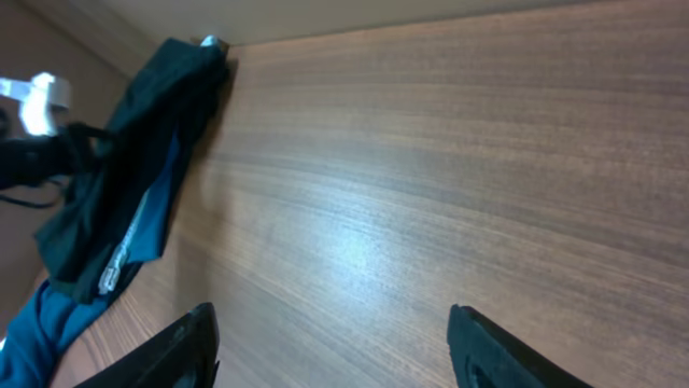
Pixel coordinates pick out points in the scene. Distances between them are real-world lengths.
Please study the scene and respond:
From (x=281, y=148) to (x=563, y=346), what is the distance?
1.273 feet

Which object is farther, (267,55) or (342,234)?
(267,55)

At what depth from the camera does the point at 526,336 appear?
0.825 feet

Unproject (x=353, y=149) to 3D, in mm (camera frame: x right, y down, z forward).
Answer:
(15, -52, 420)

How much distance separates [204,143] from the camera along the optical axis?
621mm

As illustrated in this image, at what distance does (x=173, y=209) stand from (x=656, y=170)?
610 mm

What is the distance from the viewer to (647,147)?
0.259 metres

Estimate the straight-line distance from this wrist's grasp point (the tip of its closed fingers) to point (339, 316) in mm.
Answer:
258

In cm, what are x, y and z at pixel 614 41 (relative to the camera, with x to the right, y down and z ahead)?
(24.1, -13.3, 30.5)

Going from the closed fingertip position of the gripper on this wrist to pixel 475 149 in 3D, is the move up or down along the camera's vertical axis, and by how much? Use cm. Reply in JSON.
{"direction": "up", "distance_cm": 7.6}

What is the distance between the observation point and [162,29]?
0.779m

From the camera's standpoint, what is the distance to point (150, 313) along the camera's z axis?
1.653 feet

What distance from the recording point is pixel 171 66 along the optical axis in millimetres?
652

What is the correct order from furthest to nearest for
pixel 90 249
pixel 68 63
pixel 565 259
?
pixel 68 63 > pixel 90 249 > pixel 565 259

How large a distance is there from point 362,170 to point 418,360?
0.663 feet

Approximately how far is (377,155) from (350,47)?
0.660ft

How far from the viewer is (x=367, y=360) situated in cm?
30.6

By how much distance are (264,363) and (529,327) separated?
25.6 cm

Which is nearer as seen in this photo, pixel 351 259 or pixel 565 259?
pixel 565 259

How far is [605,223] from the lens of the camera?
25.4 cm

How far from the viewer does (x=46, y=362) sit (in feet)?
1.900

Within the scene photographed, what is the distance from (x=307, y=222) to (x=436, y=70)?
230mm

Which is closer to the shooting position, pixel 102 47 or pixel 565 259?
pixel 565 259

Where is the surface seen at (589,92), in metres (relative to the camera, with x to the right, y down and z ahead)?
(0.214, -0.087, 0.298)

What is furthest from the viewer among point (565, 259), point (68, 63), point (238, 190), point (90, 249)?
point (68, 63)

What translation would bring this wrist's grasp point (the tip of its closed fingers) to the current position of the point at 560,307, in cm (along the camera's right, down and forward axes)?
(15.7, 4.7, 15.3)

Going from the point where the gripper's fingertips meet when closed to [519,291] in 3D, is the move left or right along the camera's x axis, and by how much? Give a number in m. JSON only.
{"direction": "right", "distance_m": 0.137}
